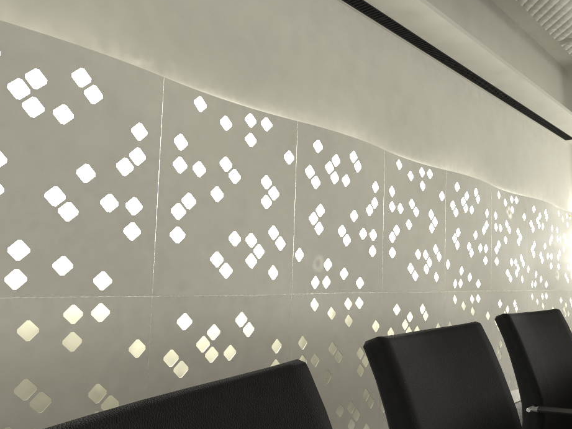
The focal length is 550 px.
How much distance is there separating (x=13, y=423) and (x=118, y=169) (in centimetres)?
71

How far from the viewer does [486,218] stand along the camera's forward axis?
330 centimetres

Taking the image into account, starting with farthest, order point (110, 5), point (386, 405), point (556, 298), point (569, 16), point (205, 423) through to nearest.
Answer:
point (556, 298) > point (569, 16) > point (110, 5) > point (386, 405) > point (205, 423)

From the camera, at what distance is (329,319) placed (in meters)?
2.20

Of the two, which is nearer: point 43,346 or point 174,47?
point 43,346

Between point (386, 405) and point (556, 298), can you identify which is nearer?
point (386, 405)

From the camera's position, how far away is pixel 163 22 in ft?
5.72

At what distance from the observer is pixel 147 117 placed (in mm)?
1611

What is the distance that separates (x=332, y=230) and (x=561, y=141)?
3.29 m

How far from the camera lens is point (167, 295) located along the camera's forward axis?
1631 mm

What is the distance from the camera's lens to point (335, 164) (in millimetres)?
2346

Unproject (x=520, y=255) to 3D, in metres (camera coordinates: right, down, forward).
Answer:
(1.66, 0.29, 3.85)

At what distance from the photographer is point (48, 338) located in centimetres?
139

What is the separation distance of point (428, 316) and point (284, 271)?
3.48ft

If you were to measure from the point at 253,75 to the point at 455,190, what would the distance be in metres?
1.49

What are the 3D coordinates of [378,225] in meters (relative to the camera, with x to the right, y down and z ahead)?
(0.42, 0.05, 2.46)

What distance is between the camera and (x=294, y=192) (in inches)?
81.3

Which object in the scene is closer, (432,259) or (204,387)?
(204,387)

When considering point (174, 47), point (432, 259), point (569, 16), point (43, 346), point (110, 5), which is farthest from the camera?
point (569, 16)

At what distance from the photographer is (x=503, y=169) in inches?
145

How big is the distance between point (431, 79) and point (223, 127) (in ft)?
5.10

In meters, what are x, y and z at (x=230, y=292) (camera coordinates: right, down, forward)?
(-0.18, 0.25, 1.79)

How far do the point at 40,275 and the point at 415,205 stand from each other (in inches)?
72.1
